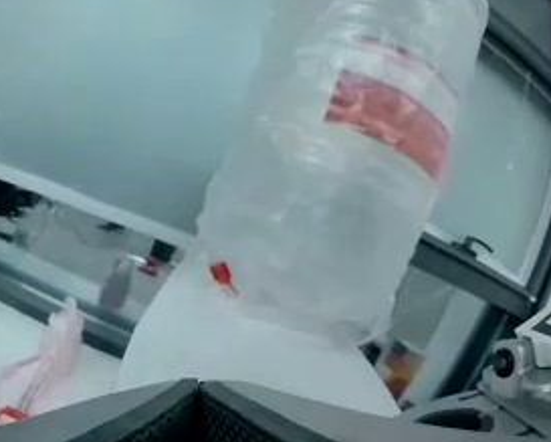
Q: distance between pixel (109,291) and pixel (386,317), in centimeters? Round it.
about 88 centimeters
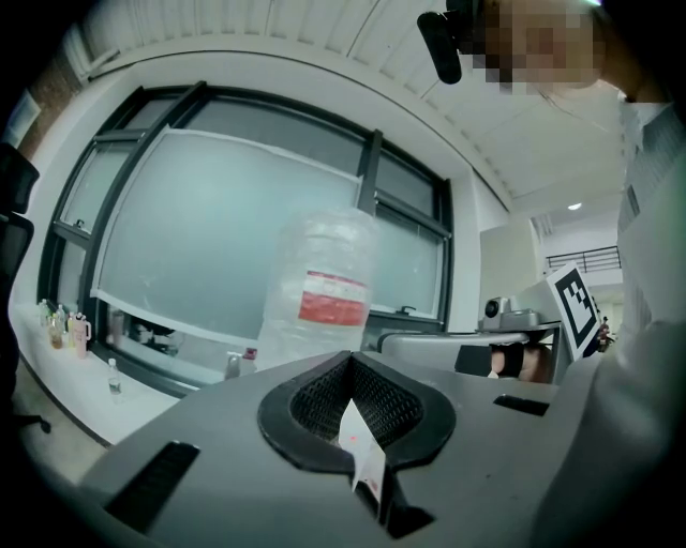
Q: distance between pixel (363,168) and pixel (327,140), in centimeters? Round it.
about 38 centimeters
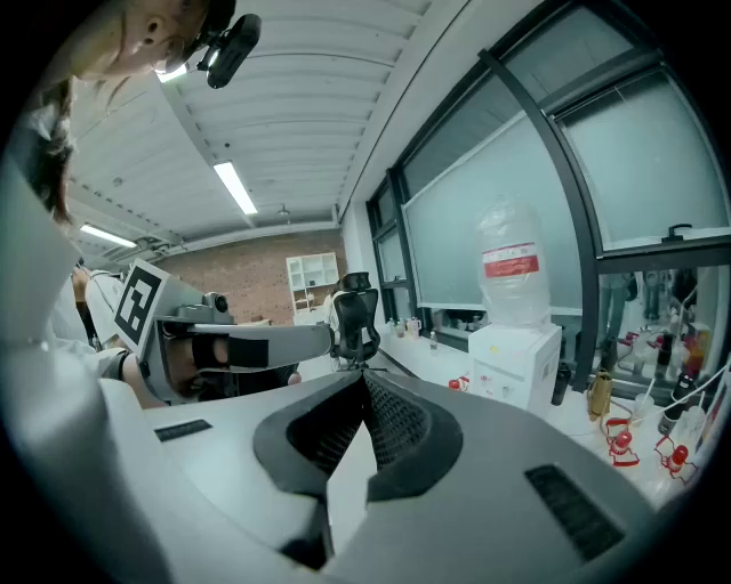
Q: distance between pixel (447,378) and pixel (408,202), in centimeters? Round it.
about 186 centimeters
